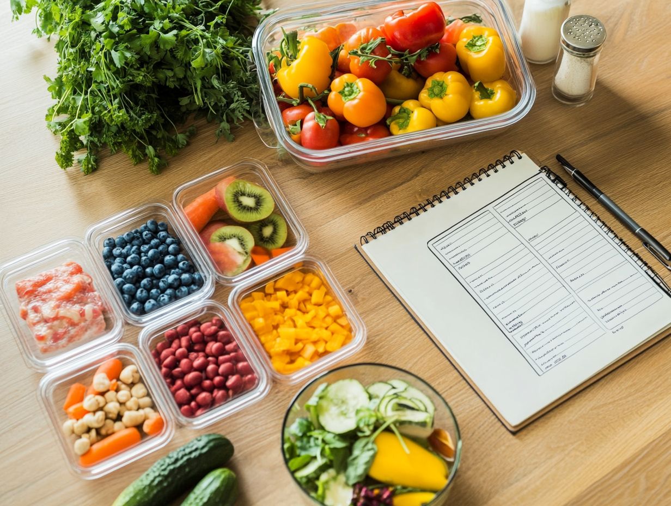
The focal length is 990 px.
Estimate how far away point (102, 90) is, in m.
0.843
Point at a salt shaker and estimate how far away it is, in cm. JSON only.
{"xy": [578, 59], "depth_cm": 86.5}
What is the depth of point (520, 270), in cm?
82.9
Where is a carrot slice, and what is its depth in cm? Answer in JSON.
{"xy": [110, 446], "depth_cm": 76.2}
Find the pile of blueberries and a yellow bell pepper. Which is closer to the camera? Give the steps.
Pile of blueberries: at (150, 268), depth ~ 82.5 cm
Yellow bell pepper: at (407, 464), depth ~ 69.1 cm
Comparison: 69.1 < 82.5
Closer to the camera: yellow bell pepper
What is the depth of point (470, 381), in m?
0.785
